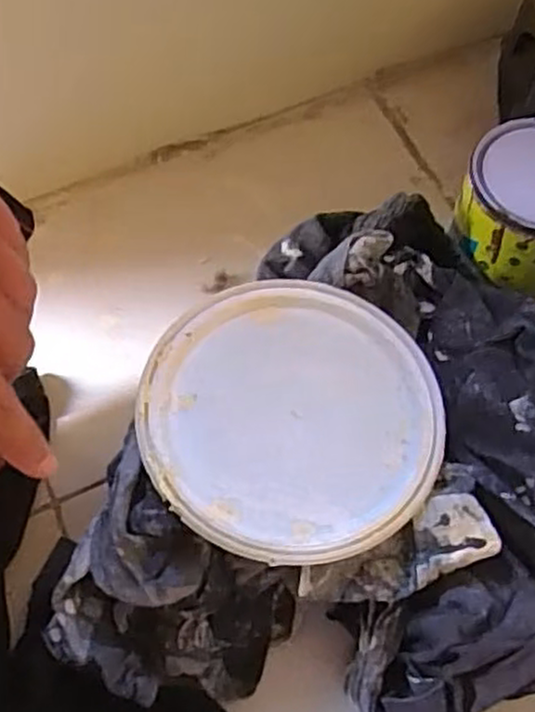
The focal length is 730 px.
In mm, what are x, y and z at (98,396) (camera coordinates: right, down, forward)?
(-134, 33, 587)

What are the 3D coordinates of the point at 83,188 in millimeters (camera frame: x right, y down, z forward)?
(-165, -149, 674)

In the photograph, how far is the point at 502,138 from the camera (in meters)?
0.500

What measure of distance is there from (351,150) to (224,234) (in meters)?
0.144

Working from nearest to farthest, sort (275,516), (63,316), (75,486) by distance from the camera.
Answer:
(275,516) → (75,486) → (63,316)

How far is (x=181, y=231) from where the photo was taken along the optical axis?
64.6 centimetres

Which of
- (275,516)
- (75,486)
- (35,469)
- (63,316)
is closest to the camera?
(35,469)

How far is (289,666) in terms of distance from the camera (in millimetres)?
475

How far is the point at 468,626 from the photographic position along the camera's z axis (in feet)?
1.276

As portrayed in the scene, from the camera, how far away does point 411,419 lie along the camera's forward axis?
432 mm

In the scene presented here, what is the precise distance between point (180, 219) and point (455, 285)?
0.267m

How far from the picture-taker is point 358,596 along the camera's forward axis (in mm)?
402

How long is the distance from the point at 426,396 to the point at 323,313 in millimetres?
83

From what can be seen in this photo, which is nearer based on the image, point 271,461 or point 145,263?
point 271,461

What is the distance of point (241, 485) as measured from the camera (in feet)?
1.339

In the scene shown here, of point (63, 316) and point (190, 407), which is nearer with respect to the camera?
point (190, 407)

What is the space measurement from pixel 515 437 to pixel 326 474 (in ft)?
0.378

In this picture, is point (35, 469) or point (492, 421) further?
point (492, 421)

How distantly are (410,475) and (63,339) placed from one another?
0.320 m

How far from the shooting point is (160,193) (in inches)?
26.29

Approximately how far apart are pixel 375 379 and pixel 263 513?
0.109 meters

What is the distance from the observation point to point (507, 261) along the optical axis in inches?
19.76

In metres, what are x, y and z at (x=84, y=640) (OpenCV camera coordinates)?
(-0.106, 0.164, 0.418)
